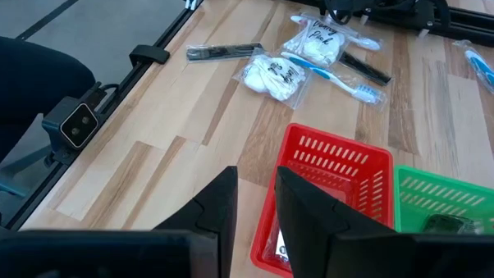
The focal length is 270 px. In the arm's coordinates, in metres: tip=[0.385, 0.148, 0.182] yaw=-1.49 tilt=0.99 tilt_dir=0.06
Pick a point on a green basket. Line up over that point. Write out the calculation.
Green basket: pixel (431, 194)
Where the gripper would land: (234, 262)
Offset right in the image ~ 0.204 m
Offset up in the image ~ 0.060 m
Image right, in the arm's axes = (cos(yaw), sin(yaw)) = (cos(-1.49), sin(-1.49)) = (0.081, -0.997)
Image up, in the arm's axes = (-sin(yaw), cos(yaw)) = (0.997, 0.081)
Move = offset right * image right + offset up * image up = 0.204 * (0.081, -0.997) + 0.060 * (0.997, 0.081) = (0.076, -0.199) m
New position = tip + move = (0.385, 0.148) + (0.076, -0.199) = (0.461, -0.051) m
Length of the move = sqrt(0.076**2 + (-0.199)**2) = 0.213 m
Lined up before moving (within 0.02 m)? 0.213 >= 0.02, so no
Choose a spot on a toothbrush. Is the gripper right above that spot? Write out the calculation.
Toothbrush: pixel (363, 93)
Where the gripper would land: (234, 262)
Offset right in the image ~ 0.196 m
Offset up in the image ~ 0.232 m
Image right, in the arm's axes = (cos(yaw), sin(yaw)) = (cos(-1.49), sin(-1.49)) = (0.081, -0.997)
Image up, in the arm's axes = (-sin(yaw), cos(yaw)) = (0.997, 0.081)
Move = offset right * image right + offset up * image up = 0.196 * (0.081, -0.997) + 0.232 * (0.997, 0.081) = (0.247, -0.177) m
New position = tip + move = (0.385, 0.148) + (0.247, -0.177) = (0.632, -0.029) m
Length of the move = sqrt(0.247**2 + (-0.177)**2) = 0.304 m
Lined up (within 0.02 m)? 0.304 >= 0.02, so no
